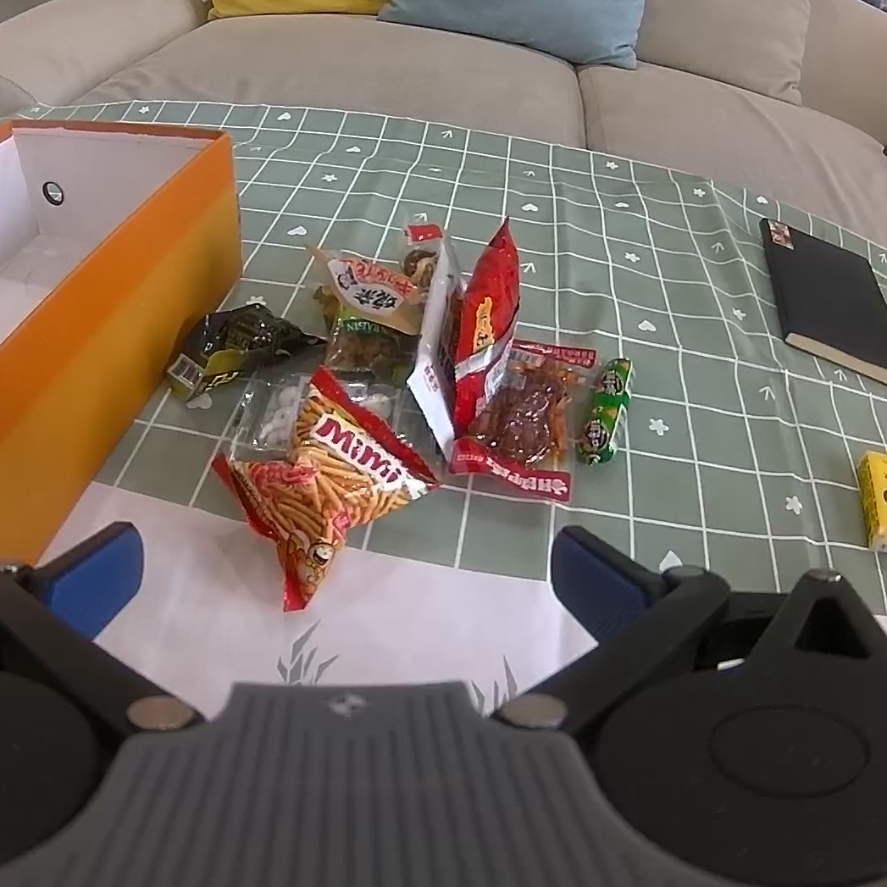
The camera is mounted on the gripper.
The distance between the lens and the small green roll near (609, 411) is 356 millimetres.
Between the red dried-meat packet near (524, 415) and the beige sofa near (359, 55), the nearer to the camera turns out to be the red dried-meat packet.
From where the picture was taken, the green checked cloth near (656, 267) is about 500 millimetres away.
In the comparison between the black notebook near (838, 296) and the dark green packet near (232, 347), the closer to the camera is the dark green packet.
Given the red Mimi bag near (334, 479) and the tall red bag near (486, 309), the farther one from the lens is the tall red bag.
